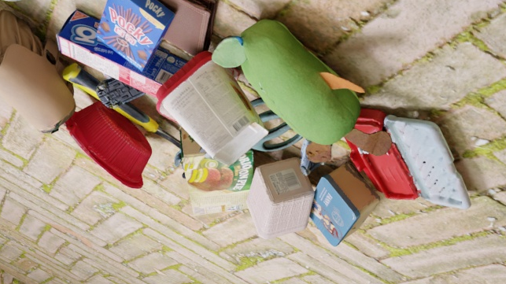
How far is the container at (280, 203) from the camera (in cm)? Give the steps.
Endpoints: (281, 160), (281, 235)
Real size ~ 12.6 cm
Size in pixels = 235 - 160 = 75 px
Focal length ~ 720 px
Depth = focal length * real size / size in pixels = 720 * 12.6 / 75 = 121.0 cm
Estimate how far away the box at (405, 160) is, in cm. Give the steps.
Endpoints: (350, 156), (464, 183)
Real size ~ 16.5 cm
Size in pixels = sqrt((464 - 350)**2 + (183 - 156)**2) = 117 px
Depth = focal length * real size / size in pixels = 720 * 16.5 / 117 = 101.5 cm
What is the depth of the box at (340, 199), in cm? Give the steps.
Endpoints: (314, 224), (365, 180)
Real size ~ 10.8 cm
Size in pixels = sqrt((365 - 314)**2 + (224 - 180)**2) = 67 px
Depth = focal length * real size / size in pixels = 720 * 10.8 / 67 = 116.1 cm
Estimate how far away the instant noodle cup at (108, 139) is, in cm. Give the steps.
Endpoints: (66, 121), (142, 185)
Real size ~ 17.7 cm
Size in pixels = sqrt((142 - 66)**2 + (185 - 121)**2) = 99 px
Depth = focal length * real size / size in pixels = 720 * 17.7 / 99 = 128.7 cm
